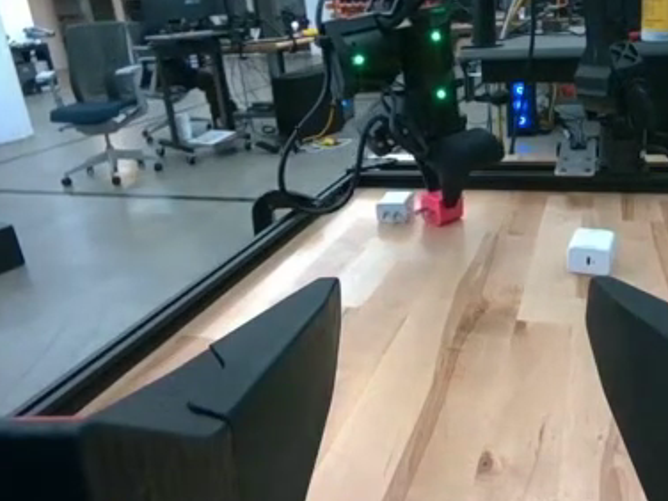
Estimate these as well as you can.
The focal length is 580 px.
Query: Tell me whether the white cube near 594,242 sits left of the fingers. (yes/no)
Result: No
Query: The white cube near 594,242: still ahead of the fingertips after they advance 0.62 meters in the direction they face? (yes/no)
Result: No
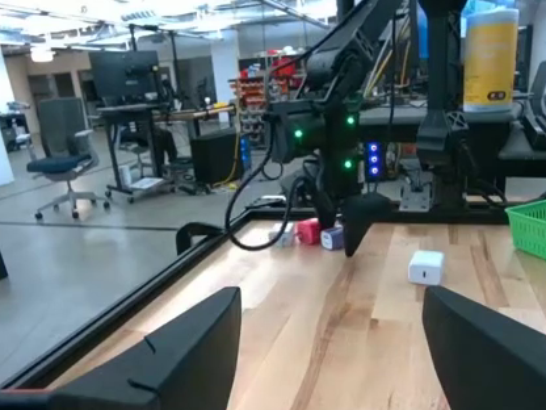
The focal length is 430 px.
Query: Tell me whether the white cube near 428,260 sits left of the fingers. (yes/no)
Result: No
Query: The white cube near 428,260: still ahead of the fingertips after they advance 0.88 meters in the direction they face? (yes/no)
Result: No
